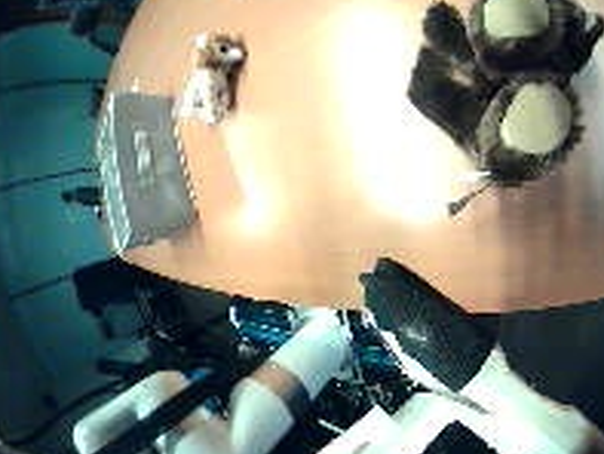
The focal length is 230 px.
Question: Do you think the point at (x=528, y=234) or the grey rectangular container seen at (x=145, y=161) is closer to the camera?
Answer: the point at (x=528, y=234)

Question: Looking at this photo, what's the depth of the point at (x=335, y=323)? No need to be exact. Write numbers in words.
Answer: three hundred ninety millimetres

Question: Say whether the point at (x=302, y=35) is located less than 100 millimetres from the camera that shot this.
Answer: no

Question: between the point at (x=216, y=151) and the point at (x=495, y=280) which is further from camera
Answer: the point at (x=216, y=151)

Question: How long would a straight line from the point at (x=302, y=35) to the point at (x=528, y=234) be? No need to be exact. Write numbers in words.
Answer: three hundred eighty-eight millimetres

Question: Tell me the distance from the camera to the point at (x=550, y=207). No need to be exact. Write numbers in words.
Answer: one hundred forty-four millimetres

